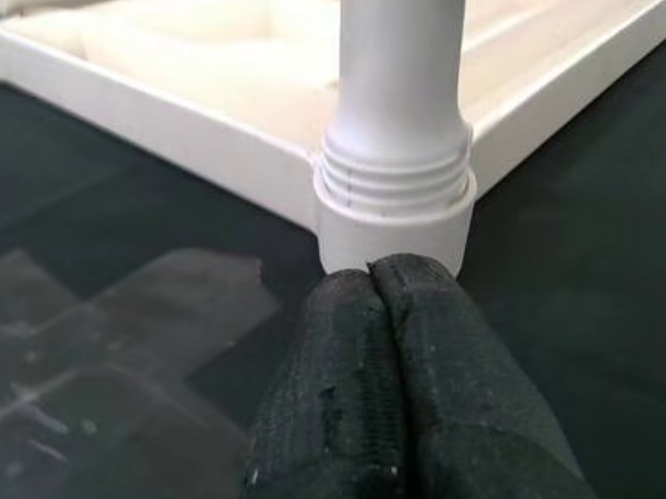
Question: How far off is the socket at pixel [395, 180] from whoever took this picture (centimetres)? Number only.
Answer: 16

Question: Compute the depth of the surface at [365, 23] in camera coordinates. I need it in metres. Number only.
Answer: 0.15

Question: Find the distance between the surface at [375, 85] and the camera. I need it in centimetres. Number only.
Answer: 16

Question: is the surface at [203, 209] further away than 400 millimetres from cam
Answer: no

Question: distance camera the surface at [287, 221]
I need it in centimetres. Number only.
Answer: 22

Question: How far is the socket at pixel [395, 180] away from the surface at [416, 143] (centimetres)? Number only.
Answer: 1

